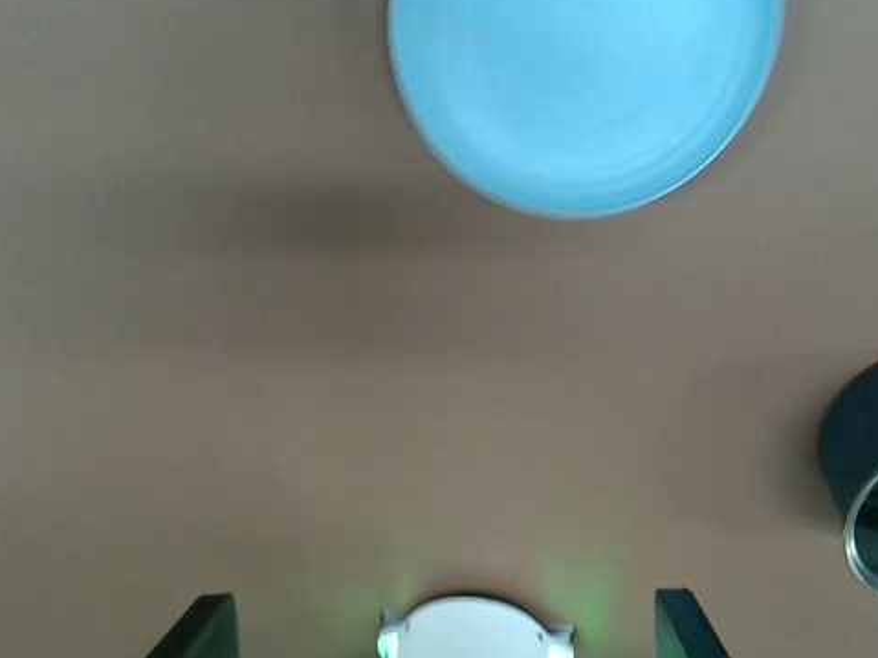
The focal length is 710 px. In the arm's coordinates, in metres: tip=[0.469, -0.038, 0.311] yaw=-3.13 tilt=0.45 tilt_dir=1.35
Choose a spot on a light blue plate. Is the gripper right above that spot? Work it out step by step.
Light blue plate: pixel (583, 44)
Spot straight below the gripper: (528, 171)
Error right in the picture ≈ 0.029 m
Error up in the picture ≈ 0.071 m
Picture right, in the arm's axes = (cos(yaw), sin(yaw)) = (cos(-3.13), sin(-3.13)) = (-1.000, -0.012)
Picture up, in the arm's axes = (-sin(yaw), cos(yaw)) = (0.012, -1.000)
Move = error right × picture right + error up × picture up = 0.029 × (-1.000, -0.012) + 0.071 × (0.012, -1.000) = (-0.028, -0.071) m
Goal = tip + move = (0.469, -0.038) + (-0.028, -0.071) = (0.441, -0.109) m
Distance to move = √((-0.028)² + (-0.071)²) = 0.076 m
Lined up (within 0.02 m)? 0.076 ≥ 0.02, so no
